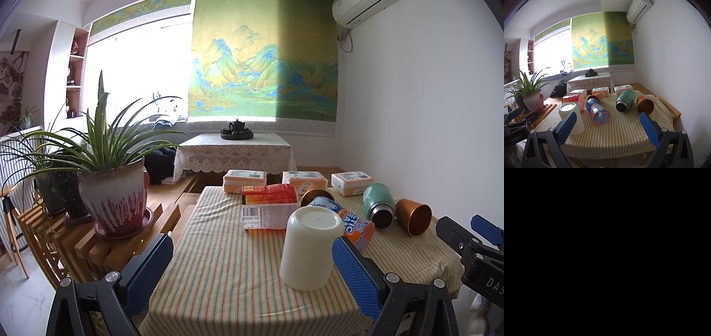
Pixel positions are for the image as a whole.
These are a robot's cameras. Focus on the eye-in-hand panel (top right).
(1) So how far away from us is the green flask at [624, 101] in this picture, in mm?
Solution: 314 millimetres
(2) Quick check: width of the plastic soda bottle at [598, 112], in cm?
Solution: 5.6 centimetres
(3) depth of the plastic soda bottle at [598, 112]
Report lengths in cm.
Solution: 25.8 centimetres
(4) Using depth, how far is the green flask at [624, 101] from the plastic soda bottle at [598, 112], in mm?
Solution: 118 millimetres
